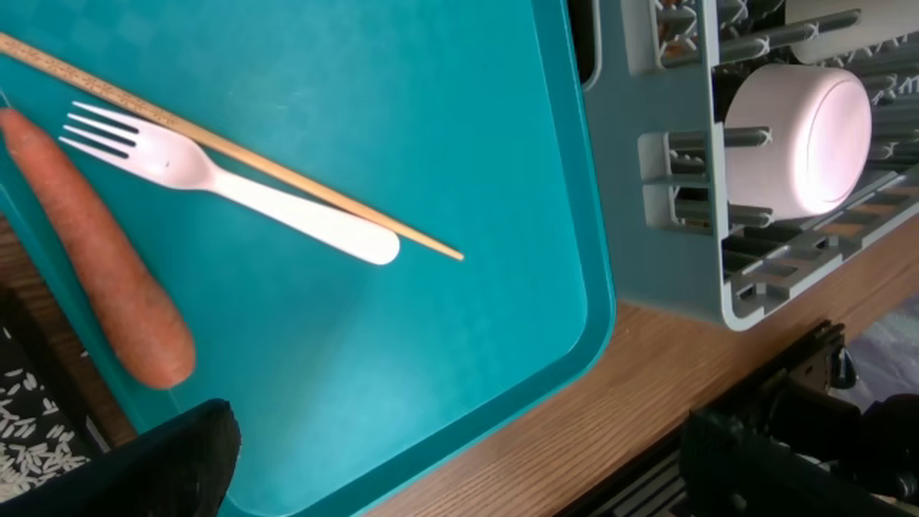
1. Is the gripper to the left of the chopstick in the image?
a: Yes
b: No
b
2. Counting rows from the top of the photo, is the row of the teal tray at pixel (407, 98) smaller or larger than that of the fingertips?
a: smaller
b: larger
a
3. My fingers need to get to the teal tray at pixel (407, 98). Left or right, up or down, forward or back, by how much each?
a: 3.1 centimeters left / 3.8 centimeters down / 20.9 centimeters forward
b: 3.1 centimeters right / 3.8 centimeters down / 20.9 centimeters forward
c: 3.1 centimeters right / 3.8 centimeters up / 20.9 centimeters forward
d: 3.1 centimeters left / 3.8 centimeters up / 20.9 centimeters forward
d
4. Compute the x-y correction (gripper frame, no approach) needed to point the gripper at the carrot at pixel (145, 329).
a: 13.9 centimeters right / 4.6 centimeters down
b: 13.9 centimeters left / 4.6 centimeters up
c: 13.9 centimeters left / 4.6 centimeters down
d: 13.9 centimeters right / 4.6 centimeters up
c
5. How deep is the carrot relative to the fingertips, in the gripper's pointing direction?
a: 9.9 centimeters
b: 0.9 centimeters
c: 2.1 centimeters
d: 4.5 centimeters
a
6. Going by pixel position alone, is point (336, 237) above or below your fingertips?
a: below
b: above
b
